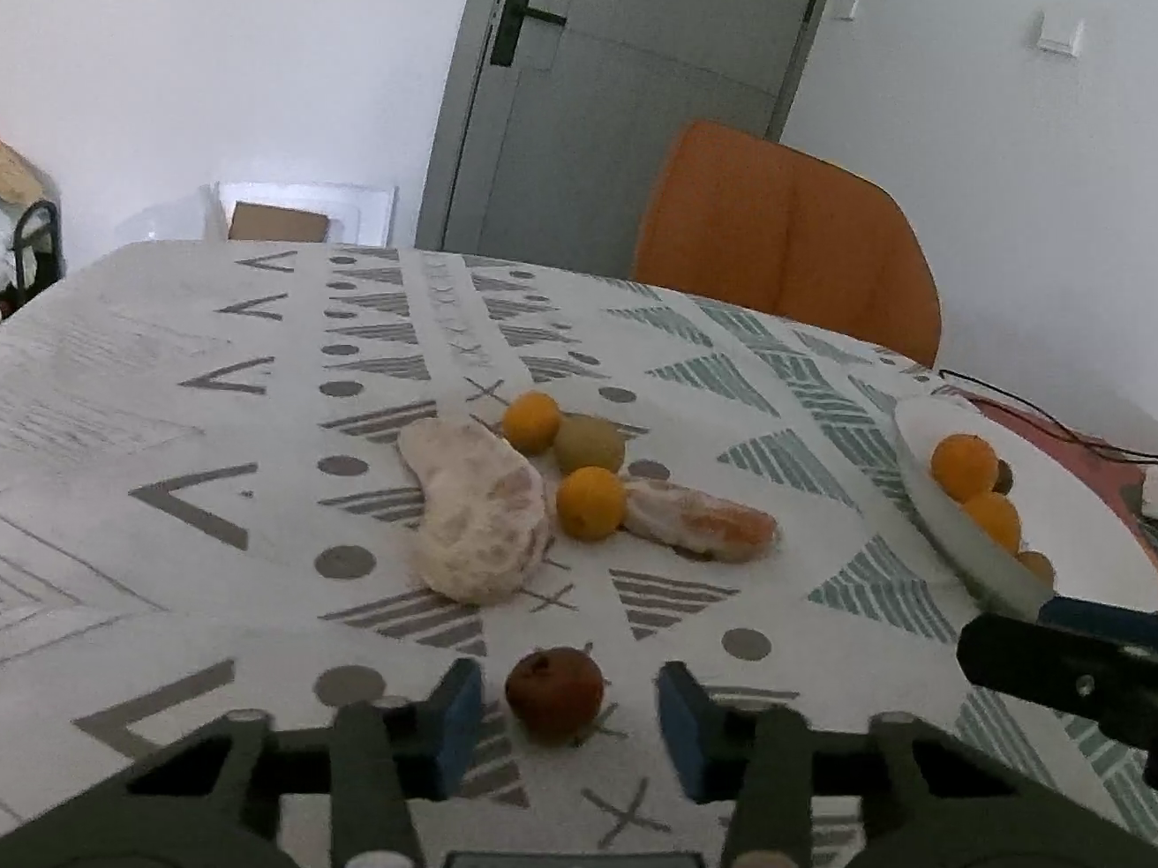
the brown fruit located at x=558, y=686 - width (millimeters)	24
deeper object, the white plate vs the brown fruit located at x=558, y=686	white plate
